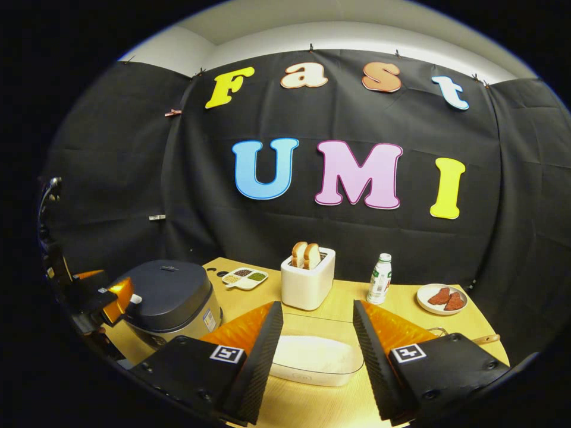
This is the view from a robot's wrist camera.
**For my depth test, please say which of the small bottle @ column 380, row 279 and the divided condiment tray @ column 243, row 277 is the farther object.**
It would be the divided condiment tray.

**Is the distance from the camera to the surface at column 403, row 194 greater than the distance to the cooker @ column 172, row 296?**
Yes

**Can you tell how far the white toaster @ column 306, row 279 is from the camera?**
The depth is 50.7 cm.

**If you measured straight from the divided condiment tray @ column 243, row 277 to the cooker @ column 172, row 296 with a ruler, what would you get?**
About 46.6 cm apart.

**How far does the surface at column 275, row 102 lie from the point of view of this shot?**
81.7 cm.

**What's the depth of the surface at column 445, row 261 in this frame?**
Approximately 66.9 cm.

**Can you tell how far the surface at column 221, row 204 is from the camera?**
Depth: 90.9 cm.

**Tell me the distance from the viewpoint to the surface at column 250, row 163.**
The camera is 86.5 cm from the surface at column 250, row 163.

